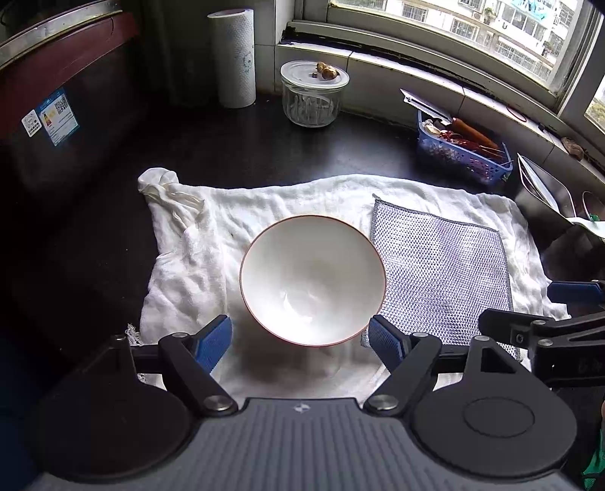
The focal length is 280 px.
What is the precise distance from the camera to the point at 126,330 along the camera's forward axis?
9.19 inches

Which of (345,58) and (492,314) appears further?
(345,58)

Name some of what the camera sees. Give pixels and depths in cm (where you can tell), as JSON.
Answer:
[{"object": "bowl", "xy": [313, 280], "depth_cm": 25.9}, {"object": "white towel", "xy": [197, 257], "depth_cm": 26.9}, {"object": "silver mesh cloth", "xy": [442, 272]}]

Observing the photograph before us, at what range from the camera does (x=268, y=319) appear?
215 mm

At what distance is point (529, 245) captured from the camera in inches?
12.30

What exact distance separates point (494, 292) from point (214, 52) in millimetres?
511

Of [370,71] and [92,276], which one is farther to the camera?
[370,71]

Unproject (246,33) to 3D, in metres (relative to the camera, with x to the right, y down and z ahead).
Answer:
(-0.080, -0.327, 0.326)

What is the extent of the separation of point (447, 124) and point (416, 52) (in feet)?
0.46

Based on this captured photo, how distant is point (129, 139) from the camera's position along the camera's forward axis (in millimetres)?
376

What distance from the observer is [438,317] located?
0.26 m

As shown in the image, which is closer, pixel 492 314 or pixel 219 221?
pixel 492 314

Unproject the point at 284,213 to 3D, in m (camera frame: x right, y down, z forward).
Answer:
(-0.017, -0.042, 0.314)

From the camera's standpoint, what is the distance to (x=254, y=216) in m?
0.31

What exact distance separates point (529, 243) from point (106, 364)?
0.47m

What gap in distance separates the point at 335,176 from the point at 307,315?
182mm

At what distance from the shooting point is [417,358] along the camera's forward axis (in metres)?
0.08

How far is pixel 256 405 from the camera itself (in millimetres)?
59
